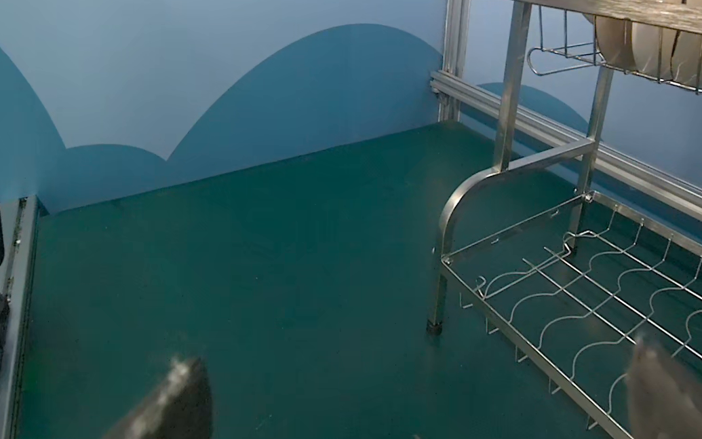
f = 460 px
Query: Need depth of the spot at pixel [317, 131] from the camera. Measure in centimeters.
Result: 84.2cm or so.
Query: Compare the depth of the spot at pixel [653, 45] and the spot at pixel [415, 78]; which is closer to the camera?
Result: The spot at pixel [653, 45] is the nearer one.
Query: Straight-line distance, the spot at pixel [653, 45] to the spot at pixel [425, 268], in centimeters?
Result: Looks like 37.5cm.
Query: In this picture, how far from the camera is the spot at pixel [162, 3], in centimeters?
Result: Estimated at 63.8cm.
